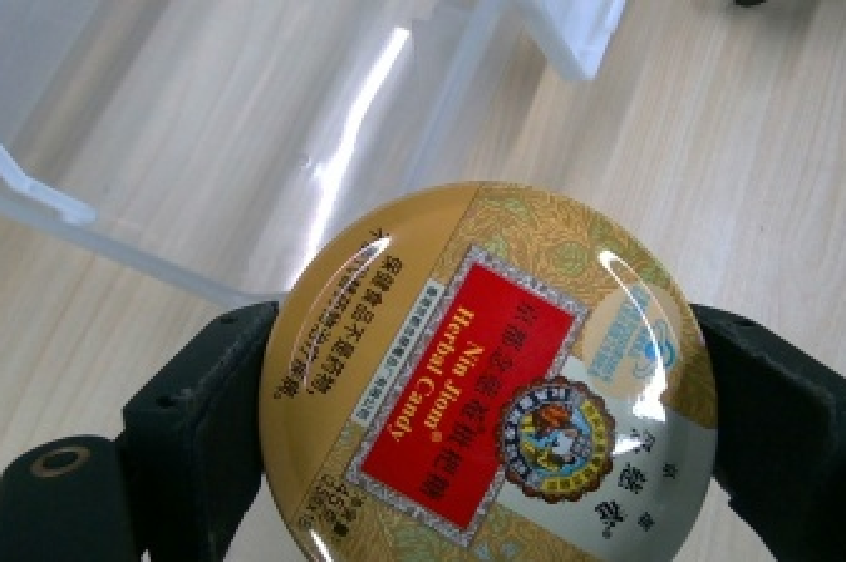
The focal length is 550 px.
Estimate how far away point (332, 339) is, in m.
0.080
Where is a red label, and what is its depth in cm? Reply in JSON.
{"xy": [500, 332], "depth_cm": 7.9}
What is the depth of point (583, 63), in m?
0.200
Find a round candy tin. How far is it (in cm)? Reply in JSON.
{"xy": [490, 407], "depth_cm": 7.8}
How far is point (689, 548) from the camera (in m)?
0.215
